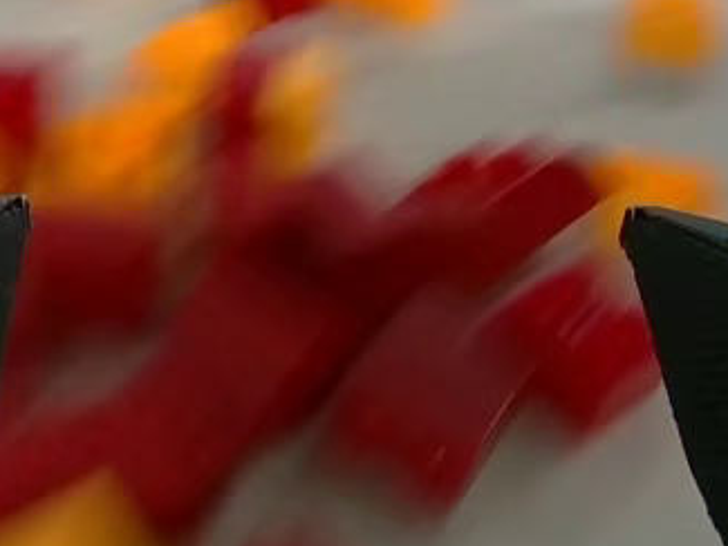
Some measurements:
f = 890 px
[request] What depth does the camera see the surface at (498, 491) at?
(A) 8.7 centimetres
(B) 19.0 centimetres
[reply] B
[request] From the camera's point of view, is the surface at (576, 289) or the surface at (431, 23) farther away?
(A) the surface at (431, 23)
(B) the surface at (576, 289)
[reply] A
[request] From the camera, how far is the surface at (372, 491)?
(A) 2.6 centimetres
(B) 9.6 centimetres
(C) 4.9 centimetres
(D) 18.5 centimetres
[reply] D
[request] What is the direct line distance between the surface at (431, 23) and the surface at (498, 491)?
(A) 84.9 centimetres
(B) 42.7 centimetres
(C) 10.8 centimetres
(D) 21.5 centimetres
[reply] D
